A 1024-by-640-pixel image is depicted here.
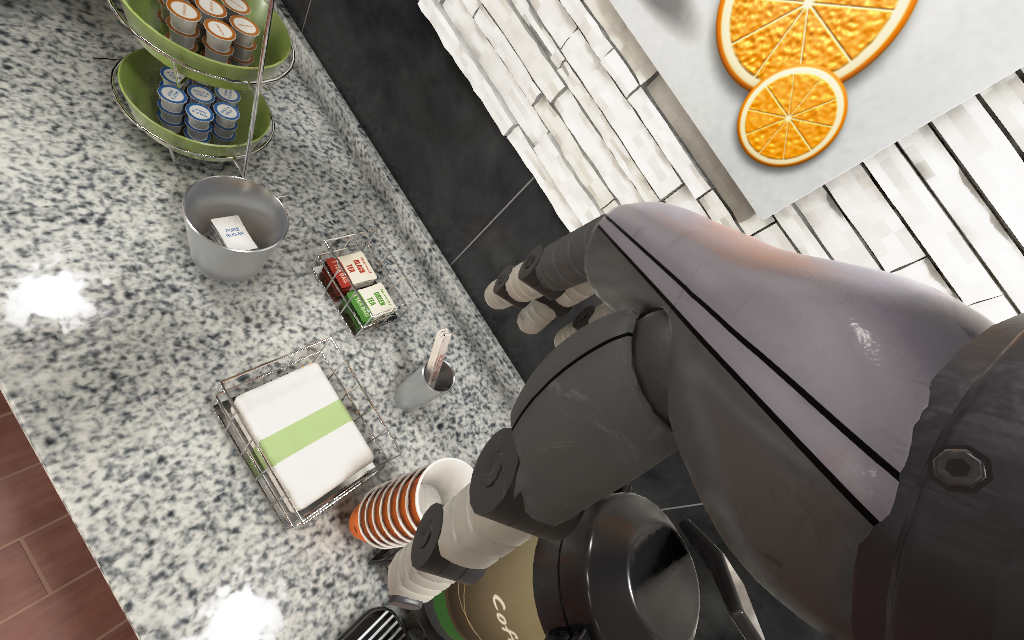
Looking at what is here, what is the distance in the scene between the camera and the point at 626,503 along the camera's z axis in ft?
1.446

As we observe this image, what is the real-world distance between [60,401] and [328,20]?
2.662 feet

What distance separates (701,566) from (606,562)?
514 mm

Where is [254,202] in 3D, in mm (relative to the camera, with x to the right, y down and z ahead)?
(-407, -186, 687)

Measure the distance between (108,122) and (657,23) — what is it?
828 mm

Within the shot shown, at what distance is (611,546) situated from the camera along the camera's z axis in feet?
1.308

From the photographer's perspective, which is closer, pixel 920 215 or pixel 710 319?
pixel 710 319

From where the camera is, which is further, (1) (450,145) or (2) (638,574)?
(1) (450,145)

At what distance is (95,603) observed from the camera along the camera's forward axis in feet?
3.498

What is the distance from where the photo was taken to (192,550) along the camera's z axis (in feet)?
1.744

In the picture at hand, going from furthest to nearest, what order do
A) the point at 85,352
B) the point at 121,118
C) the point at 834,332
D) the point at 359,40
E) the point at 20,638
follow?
1. the point at 20,638
2. the point at 359,40
3. the point at 121,118
4. the point at 85,352
5. the point at 834,332

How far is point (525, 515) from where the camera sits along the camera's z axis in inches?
3.71

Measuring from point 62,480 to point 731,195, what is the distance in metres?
0.858

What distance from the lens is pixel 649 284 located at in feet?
0.278

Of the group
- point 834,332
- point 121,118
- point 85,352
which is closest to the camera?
point 834,332

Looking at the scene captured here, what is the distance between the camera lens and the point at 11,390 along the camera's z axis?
499mm

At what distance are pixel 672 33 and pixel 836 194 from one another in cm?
26.0

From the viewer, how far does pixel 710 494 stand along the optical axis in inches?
2.41

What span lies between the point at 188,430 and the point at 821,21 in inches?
34.22

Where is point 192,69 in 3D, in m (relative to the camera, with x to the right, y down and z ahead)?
(-0.413, -0.324, 0.562)

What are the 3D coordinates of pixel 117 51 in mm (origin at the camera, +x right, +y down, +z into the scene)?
(-675, -460, 744)

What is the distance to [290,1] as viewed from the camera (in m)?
0.934

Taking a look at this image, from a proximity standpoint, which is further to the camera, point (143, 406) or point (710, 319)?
point (143, 406)
